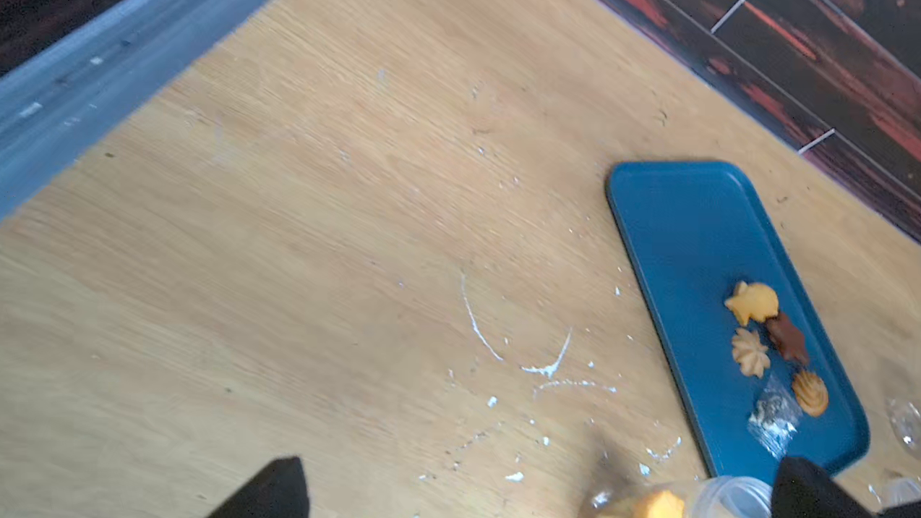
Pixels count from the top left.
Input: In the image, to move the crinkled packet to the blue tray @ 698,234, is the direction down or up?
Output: Up
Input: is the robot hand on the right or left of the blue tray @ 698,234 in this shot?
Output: Left
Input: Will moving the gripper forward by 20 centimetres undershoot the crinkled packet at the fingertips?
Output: Yes
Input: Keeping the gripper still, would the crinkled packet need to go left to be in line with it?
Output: Yes
